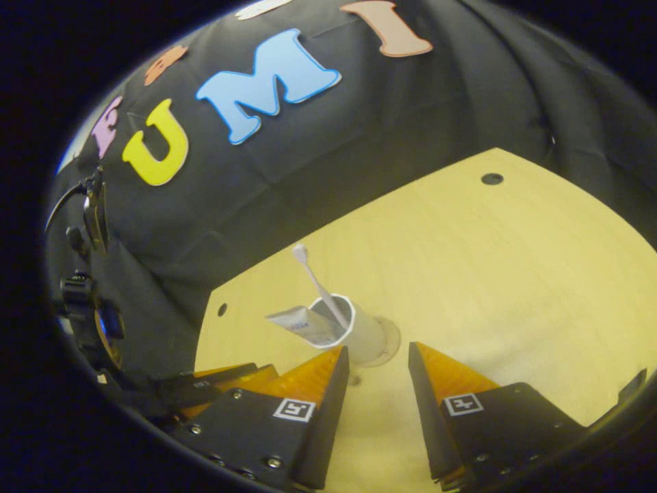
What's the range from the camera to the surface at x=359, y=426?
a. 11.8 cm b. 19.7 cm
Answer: b
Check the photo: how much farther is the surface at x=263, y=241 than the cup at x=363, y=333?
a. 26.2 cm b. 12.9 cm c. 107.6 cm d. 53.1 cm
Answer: d
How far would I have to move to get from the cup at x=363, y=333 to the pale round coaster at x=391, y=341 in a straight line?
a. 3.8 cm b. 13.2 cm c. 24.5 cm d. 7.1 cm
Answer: d
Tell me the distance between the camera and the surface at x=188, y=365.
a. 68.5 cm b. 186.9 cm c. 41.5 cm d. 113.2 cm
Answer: a
